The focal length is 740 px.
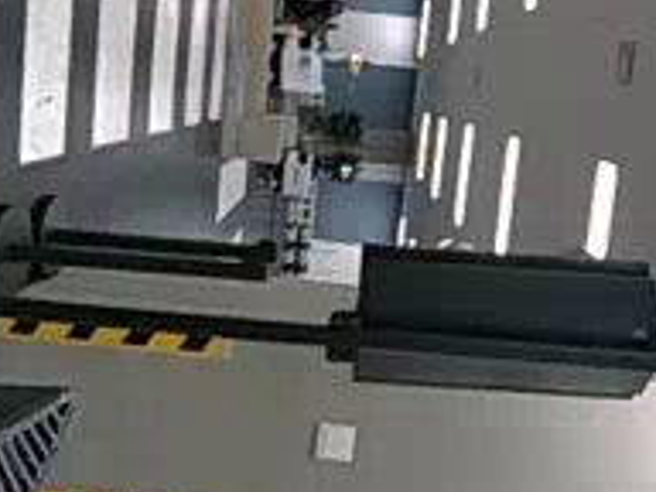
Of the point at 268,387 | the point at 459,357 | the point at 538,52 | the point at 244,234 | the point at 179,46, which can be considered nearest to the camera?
the point at 459,357

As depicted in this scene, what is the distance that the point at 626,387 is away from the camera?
1.819 metres

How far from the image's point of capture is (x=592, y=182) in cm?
460.1

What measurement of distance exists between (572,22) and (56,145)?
12.828 feet

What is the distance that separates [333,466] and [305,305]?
0.604 meters

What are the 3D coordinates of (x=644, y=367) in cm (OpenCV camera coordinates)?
(72.3, 27.6, 169.9)

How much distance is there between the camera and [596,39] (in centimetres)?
471.6

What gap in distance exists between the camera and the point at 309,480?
259.4 cm

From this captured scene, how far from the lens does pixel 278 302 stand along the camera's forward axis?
2.866 metres

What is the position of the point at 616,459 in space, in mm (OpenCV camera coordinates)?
(983, 723, 2555)

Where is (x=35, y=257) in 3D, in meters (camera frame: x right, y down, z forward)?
(-0.978, 0.036, 2.513)

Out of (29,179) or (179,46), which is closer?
(29,179)

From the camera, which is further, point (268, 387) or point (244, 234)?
point (244, 234)

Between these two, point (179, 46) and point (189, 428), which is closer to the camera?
point (189, 428)

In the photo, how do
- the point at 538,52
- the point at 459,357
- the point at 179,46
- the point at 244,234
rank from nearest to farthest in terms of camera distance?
the point at 459,357 < the point at 179,46 < the point at 538,52 < the point at 244,234

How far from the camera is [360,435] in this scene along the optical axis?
2.560m

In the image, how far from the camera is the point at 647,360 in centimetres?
169.1

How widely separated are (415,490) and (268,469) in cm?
50.5

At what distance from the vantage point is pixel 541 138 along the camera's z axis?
5.761 meters

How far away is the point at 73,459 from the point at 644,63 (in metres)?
3.421

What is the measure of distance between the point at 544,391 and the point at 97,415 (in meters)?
1.505

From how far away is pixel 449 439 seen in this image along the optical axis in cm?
255.5

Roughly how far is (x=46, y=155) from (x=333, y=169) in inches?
334.71
